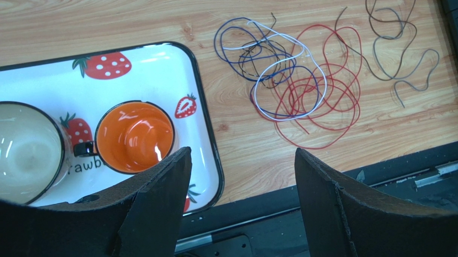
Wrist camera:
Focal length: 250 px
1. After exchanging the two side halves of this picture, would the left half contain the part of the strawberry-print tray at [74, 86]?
No.
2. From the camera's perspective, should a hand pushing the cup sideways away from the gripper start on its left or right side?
Right.
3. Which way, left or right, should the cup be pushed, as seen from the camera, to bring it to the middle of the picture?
Right.
